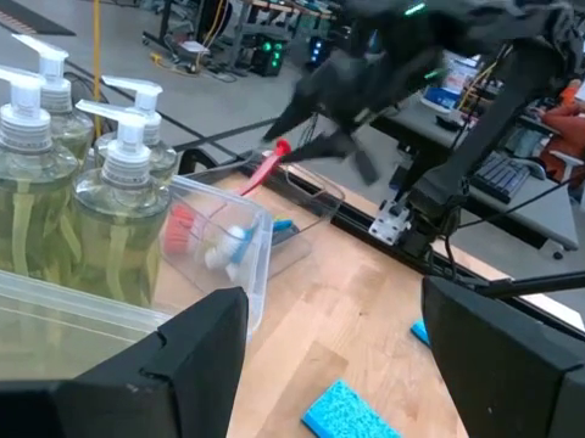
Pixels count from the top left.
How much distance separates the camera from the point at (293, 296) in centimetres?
about 53.9 centimetres
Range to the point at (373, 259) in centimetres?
about 68.7 centimetres
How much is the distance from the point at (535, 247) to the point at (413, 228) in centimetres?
about 50.0 centimetres
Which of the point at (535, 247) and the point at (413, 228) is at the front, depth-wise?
the point at (413, 228)
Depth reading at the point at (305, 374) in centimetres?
about 43.4 centimetres
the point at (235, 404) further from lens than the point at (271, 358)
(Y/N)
N
